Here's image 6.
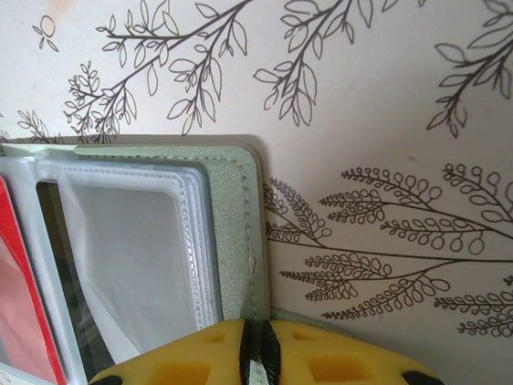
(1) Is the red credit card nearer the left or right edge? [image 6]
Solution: left
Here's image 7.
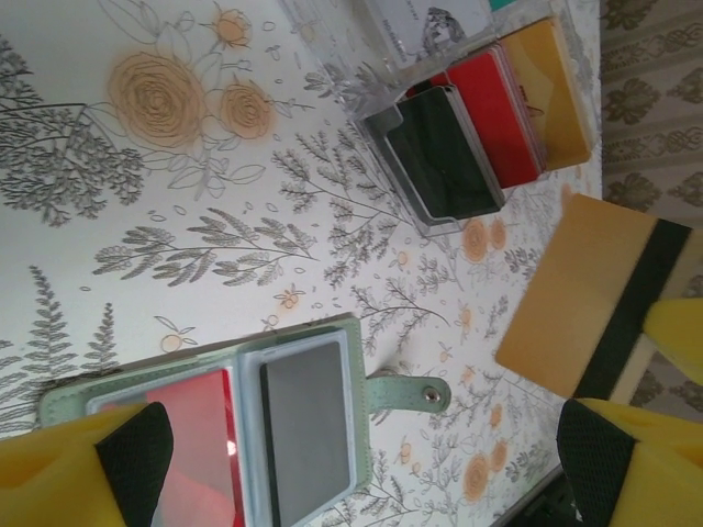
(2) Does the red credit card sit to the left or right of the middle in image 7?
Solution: right
